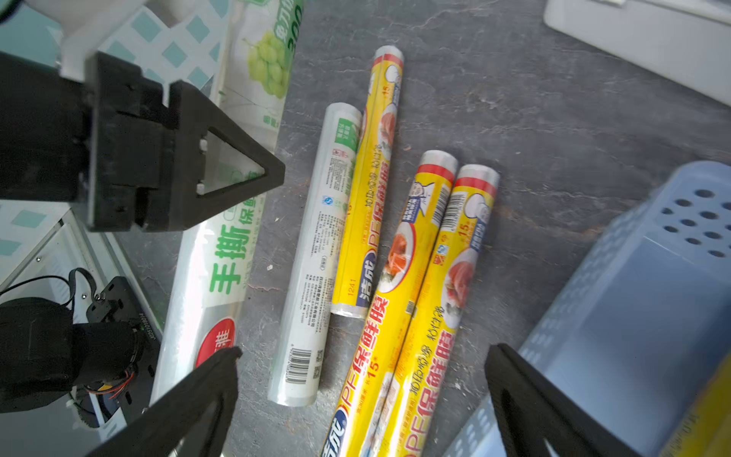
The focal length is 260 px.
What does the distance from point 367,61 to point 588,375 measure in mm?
424

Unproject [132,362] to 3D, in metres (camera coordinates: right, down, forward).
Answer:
(-0.286, 0.164, 0.321)

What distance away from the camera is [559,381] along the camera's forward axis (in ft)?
0.717

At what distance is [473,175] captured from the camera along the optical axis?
254 mm

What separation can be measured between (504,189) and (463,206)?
0.067 metres

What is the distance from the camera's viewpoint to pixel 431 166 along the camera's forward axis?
0.874ft

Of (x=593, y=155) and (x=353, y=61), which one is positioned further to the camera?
(x=353, y=61)

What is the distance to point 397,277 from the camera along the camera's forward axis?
242 mm

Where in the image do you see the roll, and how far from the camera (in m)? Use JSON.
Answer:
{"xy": [222, 253], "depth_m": 0.171}

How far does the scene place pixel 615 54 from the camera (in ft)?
0.926

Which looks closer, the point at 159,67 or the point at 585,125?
the point at 585,125

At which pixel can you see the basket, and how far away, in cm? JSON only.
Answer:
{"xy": [632, 309], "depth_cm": 21.9}

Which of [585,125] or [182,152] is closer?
[182,152]

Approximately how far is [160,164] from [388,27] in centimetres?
39.7

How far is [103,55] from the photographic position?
0.099m

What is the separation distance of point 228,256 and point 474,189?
22.1 centimetres

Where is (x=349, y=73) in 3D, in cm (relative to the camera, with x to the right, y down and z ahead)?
(-1.6, -20.9, 38.5)

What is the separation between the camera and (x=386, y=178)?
293 mm

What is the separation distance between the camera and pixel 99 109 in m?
0.099
